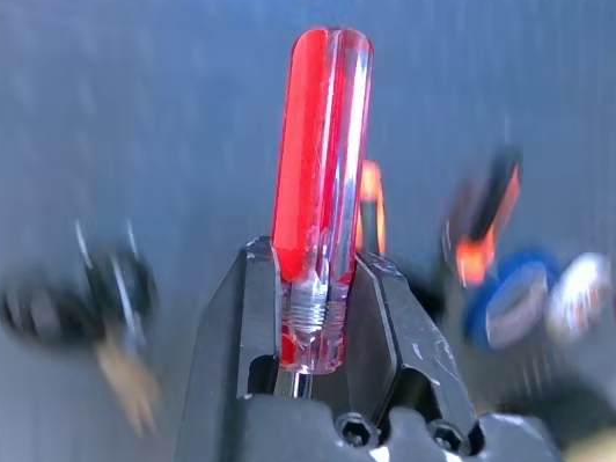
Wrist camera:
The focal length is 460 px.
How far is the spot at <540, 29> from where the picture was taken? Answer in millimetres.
Roughly 311mm.
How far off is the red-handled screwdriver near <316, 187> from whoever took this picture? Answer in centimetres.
It's about 12.1cm away.
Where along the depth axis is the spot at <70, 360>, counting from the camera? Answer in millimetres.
Close to 264mm.
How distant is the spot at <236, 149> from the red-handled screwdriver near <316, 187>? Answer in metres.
Around 0.139m.
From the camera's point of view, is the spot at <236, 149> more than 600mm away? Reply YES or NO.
NO
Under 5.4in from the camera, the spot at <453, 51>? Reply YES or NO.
NO
